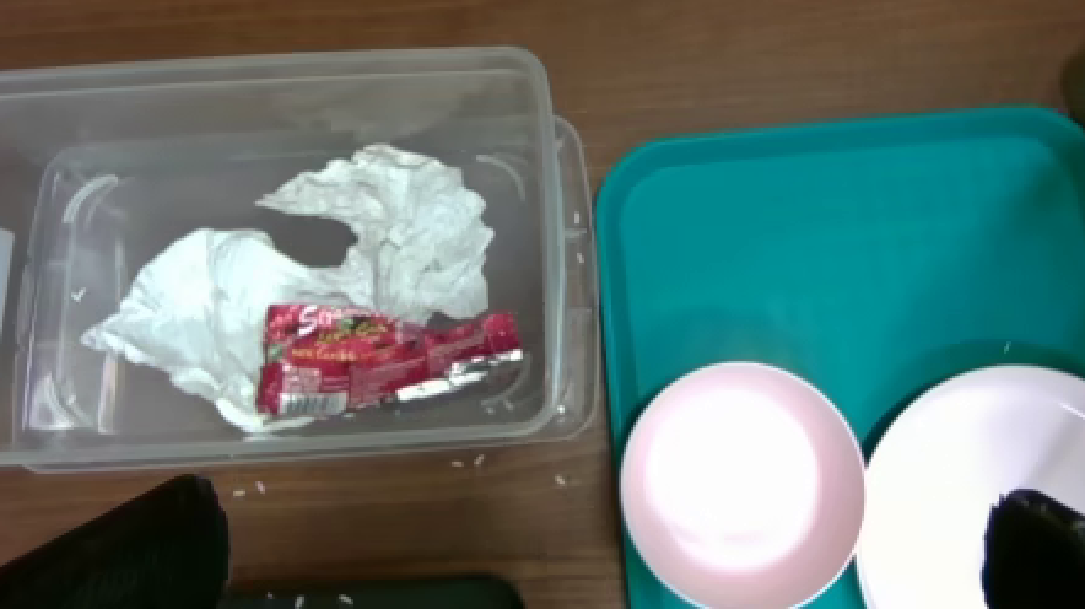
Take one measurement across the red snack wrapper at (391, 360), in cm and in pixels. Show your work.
True span ~ 13.1 cm
Endpoints: (266, 360), (519, 360)
Span in the image = 519 - 266 = 253 px
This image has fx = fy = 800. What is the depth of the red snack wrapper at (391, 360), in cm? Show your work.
Depth = focal length * true span / span in the image = 800 * 13.1 / 253 = 41.4 cm
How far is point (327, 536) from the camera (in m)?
0.429
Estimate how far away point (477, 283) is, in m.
0.454
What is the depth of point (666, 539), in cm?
39.9
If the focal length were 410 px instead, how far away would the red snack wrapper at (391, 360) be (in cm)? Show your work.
Depth = focal length * true span / span in the image = 410 * 13.1 / 253 = 21.2 cm
